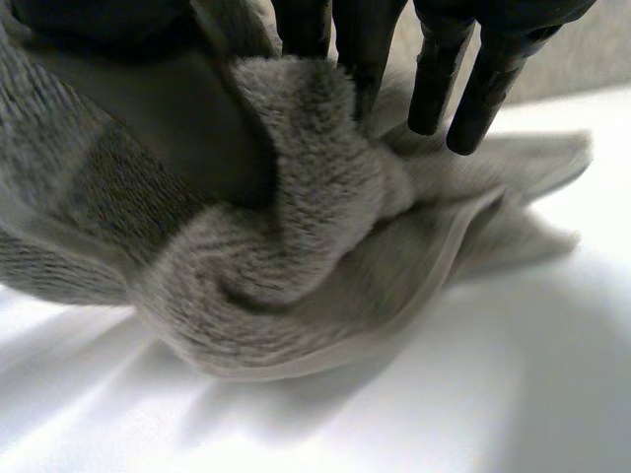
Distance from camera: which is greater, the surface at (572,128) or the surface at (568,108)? surface at (568,108)
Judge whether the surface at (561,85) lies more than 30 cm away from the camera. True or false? True
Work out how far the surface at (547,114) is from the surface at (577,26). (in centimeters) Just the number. 11.9
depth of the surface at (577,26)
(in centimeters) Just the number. 50.9
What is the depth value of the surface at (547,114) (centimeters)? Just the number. 51.9
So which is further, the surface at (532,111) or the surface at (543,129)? surface at (532,111)
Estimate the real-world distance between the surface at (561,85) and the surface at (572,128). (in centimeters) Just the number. 17.0
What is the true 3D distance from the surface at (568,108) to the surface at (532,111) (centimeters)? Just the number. 5.0
